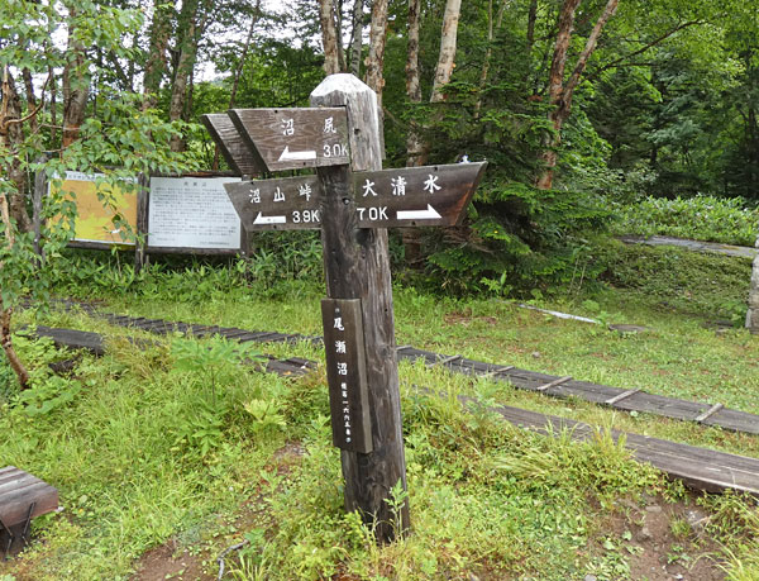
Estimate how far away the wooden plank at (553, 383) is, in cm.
562.9
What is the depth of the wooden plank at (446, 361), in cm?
625.8
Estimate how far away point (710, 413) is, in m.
4.930
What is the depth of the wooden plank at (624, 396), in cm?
526.6
